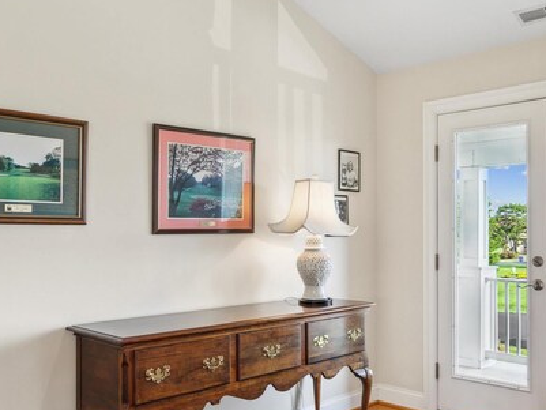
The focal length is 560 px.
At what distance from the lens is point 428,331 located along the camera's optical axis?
3.77 meters

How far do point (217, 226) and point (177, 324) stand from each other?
0.75m

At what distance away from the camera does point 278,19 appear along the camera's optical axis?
3556 millimetres

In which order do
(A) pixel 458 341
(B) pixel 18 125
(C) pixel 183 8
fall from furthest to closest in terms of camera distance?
(A) pixel 458 341
(C) pixel 183 8
(B) pixel 18 125

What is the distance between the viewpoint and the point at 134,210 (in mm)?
2856

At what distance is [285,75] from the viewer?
11.7 feet

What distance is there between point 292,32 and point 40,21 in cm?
155

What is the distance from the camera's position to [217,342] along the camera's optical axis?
100 inches

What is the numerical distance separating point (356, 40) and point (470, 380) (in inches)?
95.7

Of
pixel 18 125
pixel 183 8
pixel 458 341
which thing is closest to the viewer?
pixel 18 125

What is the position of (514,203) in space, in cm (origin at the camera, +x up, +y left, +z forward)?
(1, -151, 339)

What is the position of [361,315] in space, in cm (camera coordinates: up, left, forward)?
(-65, -53, 325)

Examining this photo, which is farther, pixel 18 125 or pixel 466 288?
pixel 466 288

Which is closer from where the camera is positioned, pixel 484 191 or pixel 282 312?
pixel 282 312

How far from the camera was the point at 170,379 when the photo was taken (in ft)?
7.78

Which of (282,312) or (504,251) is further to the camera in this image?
(504,251)

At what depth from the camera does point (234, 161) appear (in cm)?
326

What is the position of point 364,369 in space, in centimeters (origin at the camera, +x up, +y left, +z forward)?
(-98, -54, 324)

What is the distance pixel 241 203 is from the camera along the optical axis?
3281 mm

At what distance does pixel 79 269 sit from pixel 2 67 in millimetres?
902

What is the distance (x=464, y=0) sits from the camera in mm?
3213

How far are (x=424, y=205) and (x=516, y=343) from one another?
43.8 inches

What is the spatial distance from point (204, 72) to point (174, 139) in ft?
1.43
